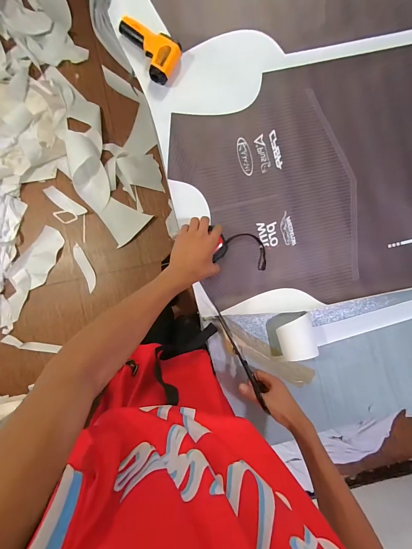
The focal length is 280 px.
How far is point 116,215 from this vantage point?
4.278ft

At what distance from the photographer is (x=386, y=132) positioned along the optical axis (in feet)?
2.129

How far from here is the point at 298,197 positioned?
0.637 metres

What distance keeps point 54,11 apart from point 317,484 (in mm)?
1947

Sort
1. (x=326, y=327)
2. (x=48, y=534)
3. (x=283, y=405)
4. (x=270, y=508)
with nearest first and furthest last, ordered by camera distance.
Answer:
1. (x=48, y=534)
2. (x=270, y=508)
3. (x=283, y=405)
4. (x=326, y=327)

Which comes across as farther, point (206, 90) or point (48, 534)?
point (206, 90)

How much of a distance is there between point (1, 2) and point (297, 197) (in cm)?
166.1

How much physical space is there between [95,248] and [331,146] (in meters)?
1.055

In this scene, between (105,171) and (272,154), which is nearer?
(272,154)

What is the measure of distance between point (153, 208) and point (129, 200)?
122 mm

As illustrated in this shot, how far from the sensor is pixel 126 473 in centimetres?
25.5

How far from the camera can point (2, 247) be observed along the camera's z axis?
1.277m

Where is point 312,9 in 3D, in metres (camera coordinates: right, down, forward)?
(0.243, -0.604, 0.640)

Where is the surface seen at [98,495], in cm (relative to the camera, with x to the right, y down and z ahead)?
(-8.1, 16.7, 21.2)

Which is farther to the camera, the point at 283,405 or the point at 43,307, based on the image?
the point at 43,307

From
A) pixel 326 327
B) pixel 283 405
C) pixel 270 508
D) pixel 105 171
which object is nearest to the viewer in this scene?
pixel 270 508

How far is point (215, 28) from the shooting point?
0.678 metres

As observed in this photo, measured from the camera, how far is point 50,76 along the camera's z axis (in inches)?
50.84

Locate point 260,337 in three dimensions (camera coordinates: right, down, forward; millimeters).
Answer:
(122, 142, 628)

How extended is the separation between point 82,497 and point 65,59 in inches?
66.62

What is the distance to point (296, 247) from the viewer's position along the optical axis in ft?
2.088

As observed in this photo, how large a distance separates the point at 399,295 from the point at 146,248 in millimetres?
1005

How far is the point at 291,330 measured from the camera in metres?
0.587
